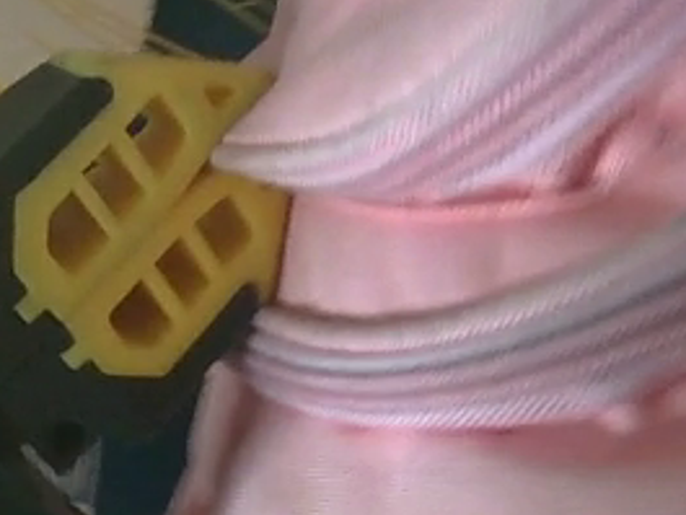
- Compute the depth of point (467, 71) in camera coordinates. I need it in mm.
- Somewhere near 132 mm.
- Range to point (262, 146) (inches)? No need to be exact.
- About 7 in.
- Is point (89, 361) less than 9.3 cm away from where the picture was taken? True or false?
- False
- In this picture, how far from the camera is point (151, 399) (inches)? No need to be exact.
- 7 in from the camera.
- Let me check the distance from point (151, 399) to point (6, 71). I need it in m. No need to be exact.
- Close to 0.49 m.
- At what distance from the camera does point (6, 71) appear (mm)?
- It's about 617 mm away.
